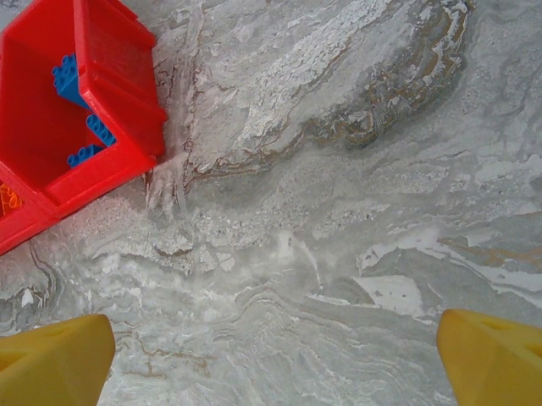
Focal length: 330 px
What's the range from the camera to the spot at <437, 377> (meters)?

The camera is 0.157 m from the spot at <437, 377>.

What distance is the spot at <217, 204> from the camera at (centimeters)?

24.3 cm or so.

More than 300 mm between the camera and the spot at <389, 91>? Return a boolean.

false

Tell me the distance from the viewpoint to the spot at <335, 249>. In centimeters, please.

Close to 19.4 cm.

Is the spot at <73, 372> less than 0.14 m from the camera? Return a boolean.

true

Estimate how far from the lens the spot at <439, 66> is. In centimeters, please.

The spot at <439, 66> sits about 18.6 cm away.

